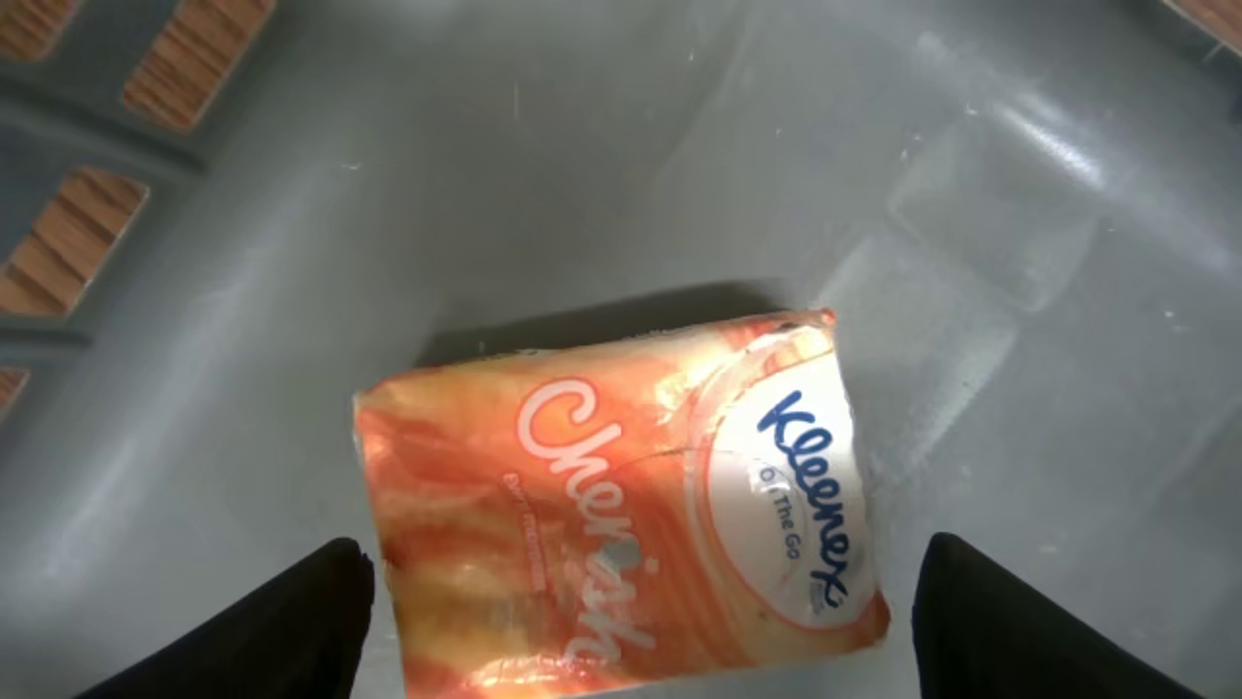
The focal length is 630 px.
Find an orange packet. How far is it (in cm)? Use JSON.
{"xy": [618, 503], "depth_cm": 9.0}
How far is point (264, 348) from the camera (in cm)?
12.4
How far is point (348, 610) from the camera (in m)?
0.079
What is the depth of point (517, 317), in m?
0.122
